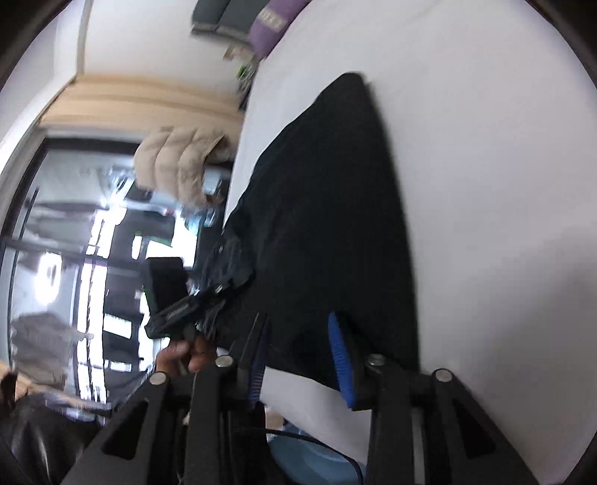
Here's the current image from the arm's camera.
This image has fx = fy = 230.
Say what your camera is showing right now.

A piece of black cloth lies on a white surface in front of your gripper, with hanging clothes in the background.

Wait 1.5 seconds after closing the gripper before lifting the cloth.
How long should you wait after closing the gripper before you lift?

1.5 seconds

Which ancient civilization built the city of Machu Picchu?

The Inca

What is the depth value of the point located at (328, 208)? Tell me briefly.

It's roughly 150 millimeters from the lens.

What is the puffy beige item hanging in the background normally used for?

It looks like a padded jacket, which is normally worn to keep warm.

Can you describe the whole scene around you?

Your two dark gripper fingers with blue pads are near a black cloth spread on a white surface. To the left, a hand is near another dark device that is also at the cloth. Behind that are hanging clothes, a bright light and a purple item at the far end of the surface.

